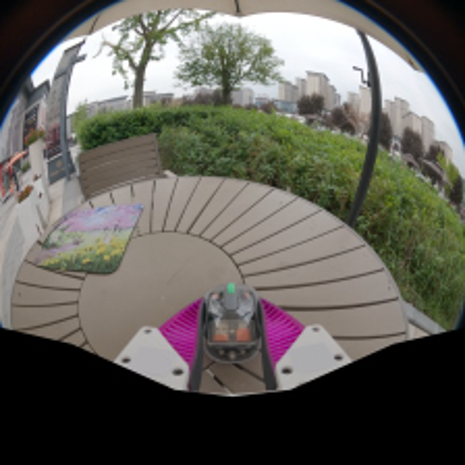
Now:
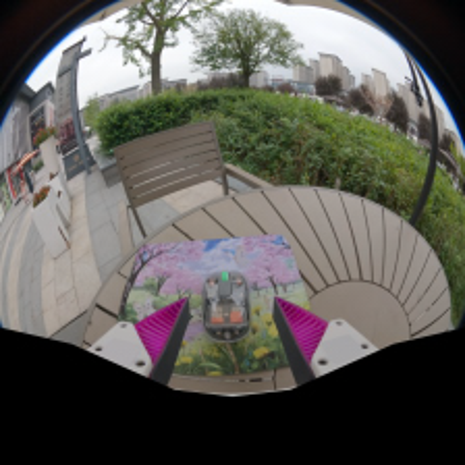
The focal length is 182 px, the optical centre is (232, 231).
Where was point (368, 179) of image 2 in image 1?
[317, 185]
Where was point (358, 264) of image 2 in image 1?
[196, 223]
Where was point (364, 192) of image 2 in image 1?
[312, 198]
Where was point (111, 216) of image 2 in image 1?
hidden
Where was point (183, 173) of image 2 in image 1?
[127, 177]
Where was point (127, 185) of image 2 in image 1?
[85, 185]
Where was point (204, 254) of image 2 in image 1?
[95, 215]
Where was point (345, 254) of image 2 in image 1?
[188, 216]
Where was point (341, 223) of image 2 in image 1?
[205, 197]
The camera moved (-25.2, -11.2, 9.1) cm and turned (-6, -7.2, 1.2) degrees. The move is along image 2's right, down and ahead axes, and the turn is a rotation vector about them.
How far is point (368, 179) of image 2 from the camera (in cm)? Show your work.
Match in image 1: (317, 185)
Lens distortion: too large to triangulate
Depth ≈ 115.9 cm
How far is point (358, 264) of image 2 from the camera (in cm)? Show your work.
Match in image 1: (196, 223)
Lens distortion: too large to triangulate
Depth ≈ 26.5 cm
